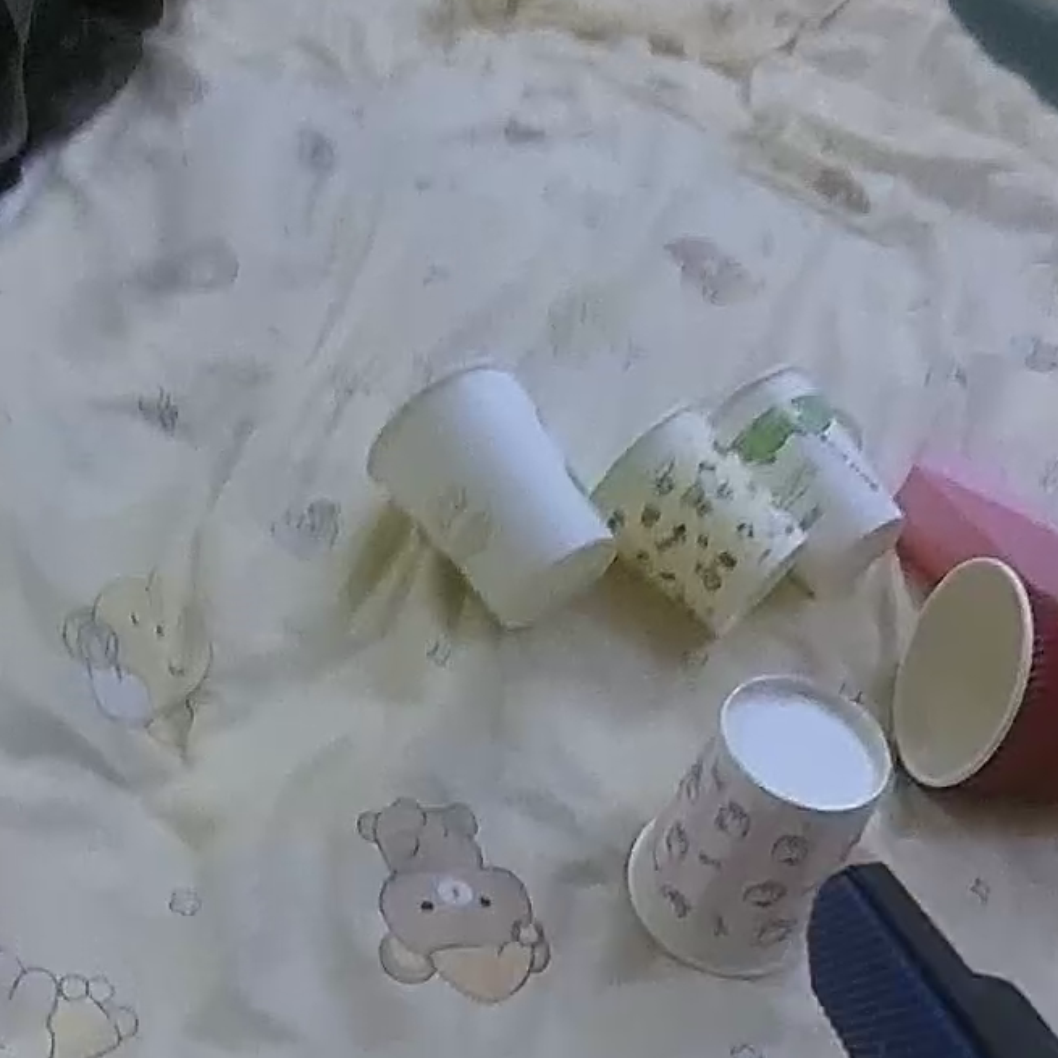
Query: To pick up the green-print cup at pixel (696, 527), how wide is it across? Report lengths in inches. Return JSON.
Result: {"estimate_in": 2.9}
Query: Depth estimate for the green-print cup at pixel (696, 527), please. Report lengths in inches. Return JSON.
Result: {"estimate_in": 14.1}
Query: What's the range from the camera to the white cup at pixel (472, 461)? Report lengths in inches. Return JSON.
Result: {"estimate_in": 13.9}
